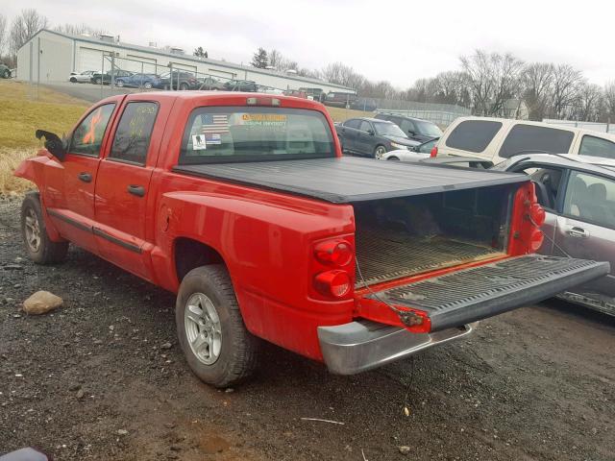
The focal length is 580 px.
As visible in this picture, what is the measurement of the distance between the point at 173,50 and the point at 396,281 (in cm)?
6235

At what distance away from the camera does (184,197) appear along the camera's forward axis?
3750 mm

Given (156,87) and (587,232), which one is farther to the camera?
(156,87)

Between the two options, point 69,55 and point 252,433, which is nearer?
point 252,433

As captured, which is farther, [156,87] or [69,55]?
[69,55]

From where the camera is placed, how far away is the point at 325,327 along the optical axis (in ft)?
9.50

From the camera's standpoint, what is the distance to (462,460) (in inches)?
122

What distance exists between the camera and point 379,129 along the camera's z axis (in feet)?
63.2

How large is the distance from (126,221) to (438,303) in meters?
2.61

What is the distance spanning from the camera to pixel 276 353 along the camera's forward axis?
429 centimetres

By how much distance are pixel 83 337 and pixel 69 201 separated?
1.51 meters

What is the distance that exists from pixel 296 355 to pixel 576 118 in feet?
244

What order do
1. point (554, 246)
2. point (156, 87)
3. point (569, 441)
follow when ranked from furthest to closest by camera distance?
point (156, 87) > point (554, 246) > point (569, 441)

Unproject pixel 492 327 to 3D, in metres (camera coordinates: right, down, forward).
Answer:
(1.66, 0.87, 5.20)

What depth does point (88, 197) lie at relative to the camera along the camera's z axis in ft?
16.4

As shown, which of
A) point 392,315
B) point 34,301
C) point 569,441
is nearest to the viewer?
point 392,315

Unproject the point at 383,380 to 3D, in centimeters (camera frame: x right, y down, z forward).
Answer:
(53, 104, 399)

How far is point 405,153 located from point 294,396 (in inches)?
400

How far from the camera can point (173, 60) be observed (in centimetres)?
5756

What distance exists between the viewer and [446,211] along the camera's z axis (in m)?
4.48

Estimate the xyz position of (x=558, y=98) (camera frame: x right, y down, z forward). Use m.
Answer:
(31.45, -16.54, 72.31)

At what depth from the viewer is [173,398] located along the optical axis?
11.8 ft

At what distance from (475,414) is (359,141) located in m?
16.4
